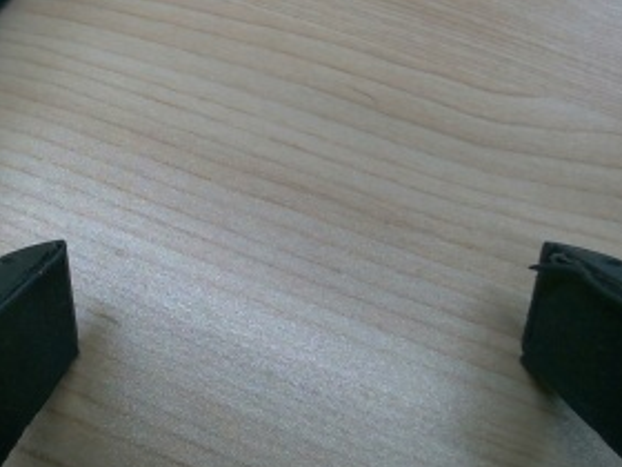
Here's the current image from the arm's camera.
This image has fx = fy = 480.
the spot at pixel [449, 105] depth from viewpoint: 13.0 centimeters.
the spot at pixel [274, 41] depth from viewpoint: 13.5 centimeters.
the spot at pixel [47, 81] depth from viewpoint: 12.2 centimeters.
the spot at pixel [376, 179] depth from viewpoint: 11.8 centimeters.
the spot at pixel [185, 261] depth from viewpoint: 10.3 centimeters.
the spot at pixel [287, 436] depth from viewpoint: 9.0 centimeters.
